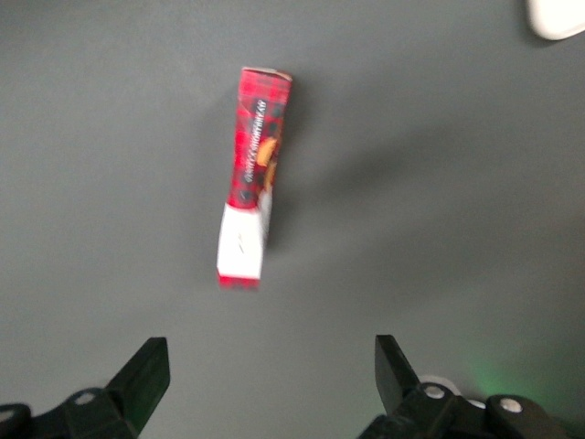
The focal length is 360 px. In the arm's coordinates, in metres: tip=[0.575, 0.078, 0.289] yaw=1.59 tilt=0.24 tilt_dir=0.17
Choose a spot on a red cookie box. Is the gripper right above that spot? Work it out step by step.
Red cookie box: at (254, 206)
Going straight down, the gripper lands at: (273, 180)
Gap right in the image ~ -0.020 m
Gap up in the image ~ -0.015 m
Image right, in the arm's axes = (cos(yaw), sin(yaw)) = (cos(1.59), sin(1.59)) = (-0.019, 1.000)
Image up, in the arm's axes = (-sin(yaw), cos(yaw)) = (-1.000, -0.019)
Move = gap right * image right + gap up * image up = -0.020 * (-0.019, 1.000) + (-0.015) * (-1.000, -0.019) = (0.015, -0.020) m
New position = tip + move = (0.575, 0.078) + (0.015, -0.020) = (0.590, 0.058) m
Length of the move = sqrt(0.015**2 + (-0.020)**2) = 0.025 m
Lined up (within 0.02 m)? 0.025 >= 0.02, so no
